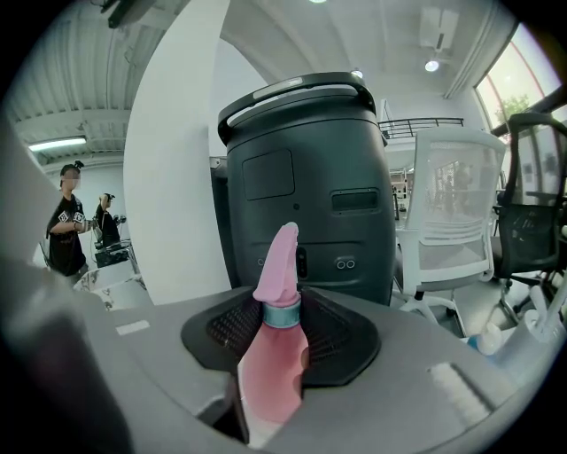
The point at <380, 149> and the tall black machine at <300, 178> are 9.2 inches apart.
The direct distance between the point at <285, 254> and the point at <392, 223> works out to 14.5 inches.
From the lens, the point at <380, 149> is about 11.1 inches away.
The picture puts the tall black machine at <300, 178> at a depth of 12.7 inches.
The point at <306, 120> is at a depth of 11.6 inches.
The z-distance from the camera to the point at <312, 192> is 12.6 inches.
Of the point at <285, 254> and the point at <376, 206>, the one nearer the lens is the point at <285, 254>.
